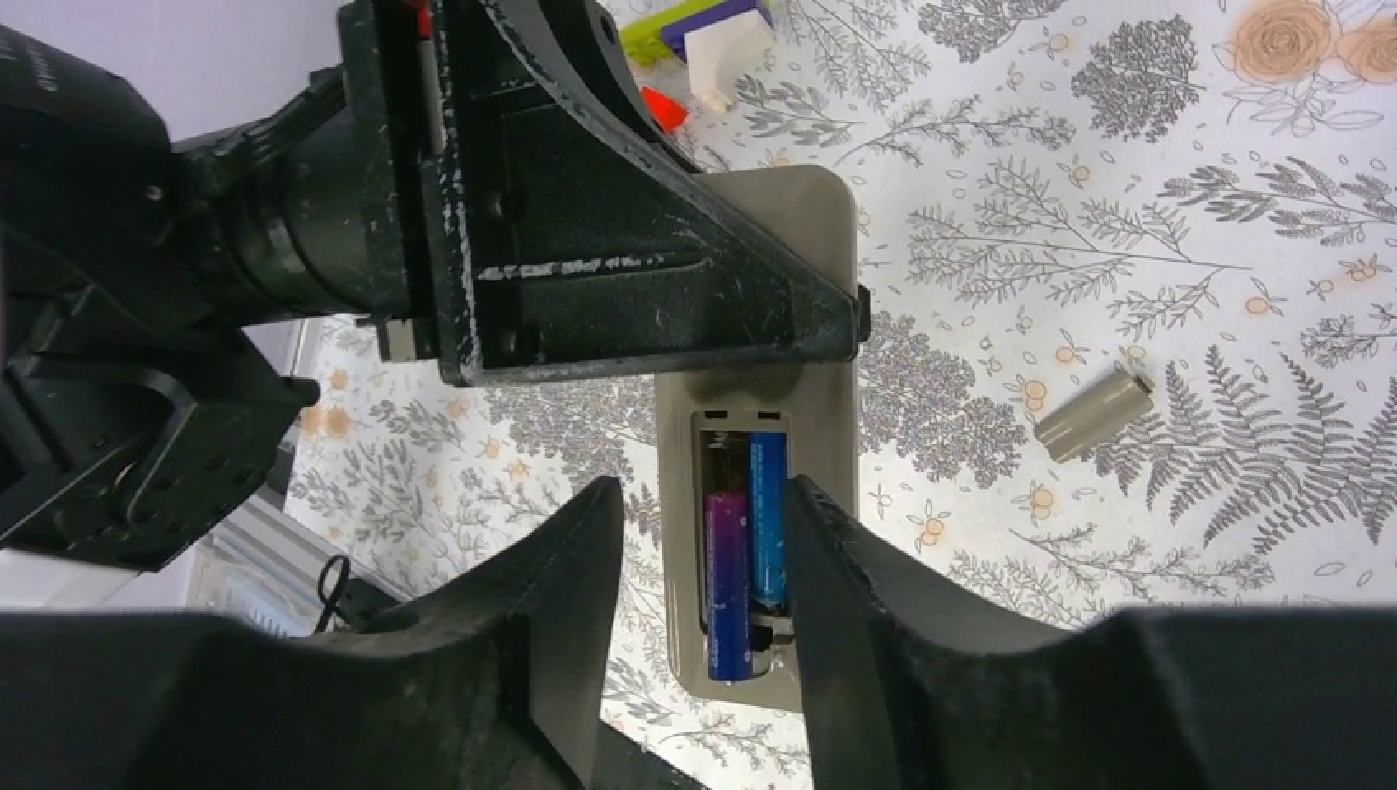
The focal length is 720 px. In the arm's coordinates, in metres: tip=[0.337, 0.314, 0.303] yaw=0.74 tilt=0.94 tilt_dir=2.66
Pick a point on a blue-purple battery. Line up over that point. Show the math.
Blue-purple battery: pixel (725, 506)
Going straight down, the gripper lands at: (742, 478)
Gap right in the picture ≈ -0.003 m
Gap up in the picture ≈ -0.007 m
Picture right, in the arm's axes = (cos(yaw), sin(yaw)) = (cos(0.74), sin(0.74)) = (0.738, 0.674)
Picture up, in the arm's axes = (-sin(yaw), cos(yaw)) = (-0.674, 0.738)
Move = gap right × picture right + gap up × picture up = -0.003 × (0.738, 0.674) + (-0.007) × (-0.674, 0.738) = (0.003, -0.007) m
New position = tip + move = (0.337, 0.314) + (0.003, -0.007) = (0.340, 0.307) m
Distance to move = √(0.003² + (-0.007)²) = 0.008 m
Lined up before moving (within 0.02 m)? 0.008 < 0.02, so yes
